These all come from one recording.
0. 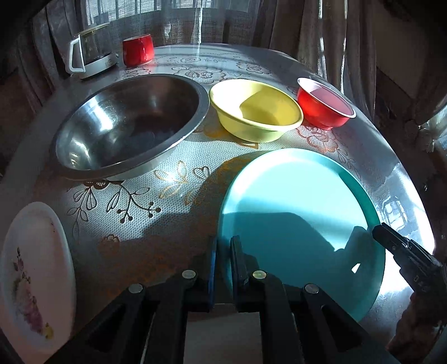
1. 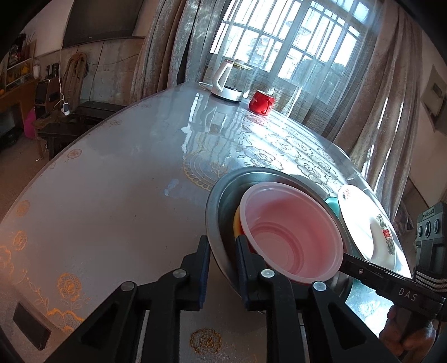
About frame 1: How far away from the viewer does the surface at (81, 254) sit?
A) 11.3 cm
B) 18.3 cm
A
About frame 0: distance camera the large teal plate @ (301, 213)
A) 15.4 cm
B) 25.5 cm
A
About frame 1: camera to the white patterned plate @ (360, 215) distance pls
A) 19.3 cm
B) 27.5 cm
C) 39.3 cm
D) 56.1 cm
B
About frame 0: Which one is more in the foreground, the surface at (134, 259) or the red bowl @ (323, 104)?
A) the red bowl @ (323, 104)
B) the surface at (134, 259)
B
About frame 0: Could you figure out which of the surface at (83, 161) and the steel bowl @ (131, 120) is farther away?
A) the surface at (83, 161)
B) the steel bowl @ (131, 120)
B
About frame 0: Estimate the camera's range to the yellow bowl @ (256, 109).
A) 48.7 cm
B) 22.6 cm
B
